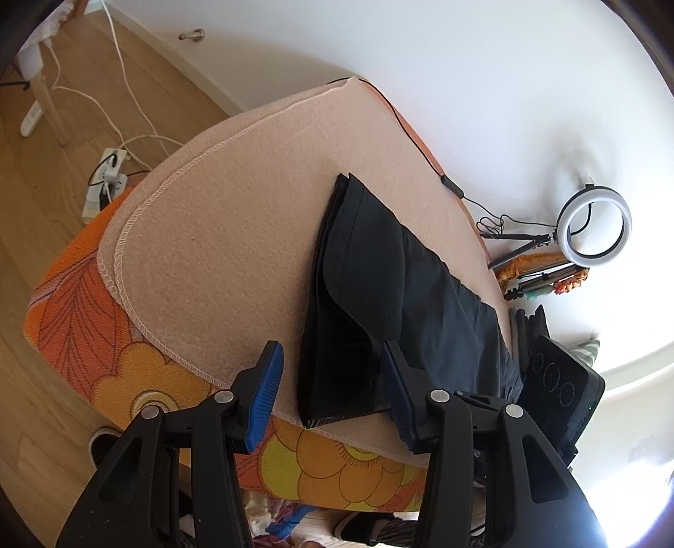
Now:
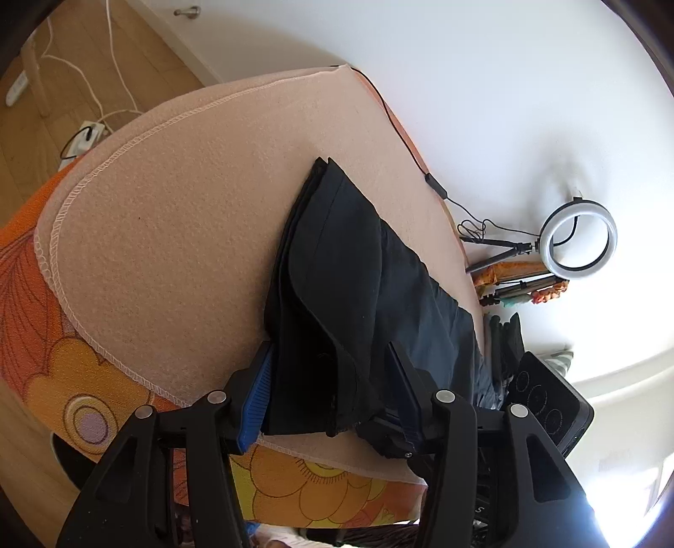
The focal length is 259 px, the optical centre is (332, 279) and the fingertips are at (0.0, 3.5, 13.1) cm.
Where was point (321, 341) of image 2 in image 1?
[356, 336]
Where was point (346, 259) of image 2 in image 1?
[373, 264]
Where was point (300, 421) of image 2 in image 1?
[337, 408]
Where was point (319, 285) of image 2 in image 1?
[351, 287]
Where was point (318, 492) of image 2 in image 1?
[356, 475]
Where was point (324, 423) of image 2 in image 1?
[360, 409]
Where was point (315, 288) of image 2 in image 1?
[348, 290]
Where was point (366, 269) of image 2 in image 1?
[391, 271]
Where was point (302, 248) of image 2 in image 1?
[334, 257]
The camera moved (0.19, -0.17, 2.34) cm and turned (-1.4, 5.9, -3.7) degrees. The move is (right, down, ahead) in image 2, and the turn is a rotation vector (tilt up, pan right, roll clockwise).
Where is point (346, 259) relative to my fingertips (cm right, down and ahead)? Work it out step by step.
Same point in image 1: (373, 264)
Lens distortion: small
With the camera's turn undone = (373, 264) rotated by (1.4, -5.9, 3.7) degrees = (347, 260)
Disparity in x = 347 - 346 = 1 px, too small to triangulate
Estimated depth: about 17.7 cm
Right of the camera = (x - centre x) * depth / focal length = (346 - 332) * 17.7 / 259 = 1.0 cm
Down from the camera = (y - centre y) * depth / focal length = (259 - 279) * 17.7 / 259 = -1.4 cm
From the fingertips = (right, down, depth) - fingertips = (1.0, -1.4, 17.7) - (0.0, 3.5, 13.1) = (1.0, -4.9, 4.6) cm
Between the fingers? no
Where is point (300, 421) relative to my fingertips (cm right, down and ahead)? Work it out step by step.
Same point in image 1: (337, 408)
Lens distortion: too large to triangulate
Estimated depth: about 11.8 cm
Right of the camera: about -1.7 cm
Down from the camera: about 7.3 cm
From the fingertips = (right, down, depth) - fingertips = (-1.7, 7.3, 11.8) - (0.0, 3.5, 13.1) = (-1.7, 3.8, -1.3) cm
Between the fingers? no
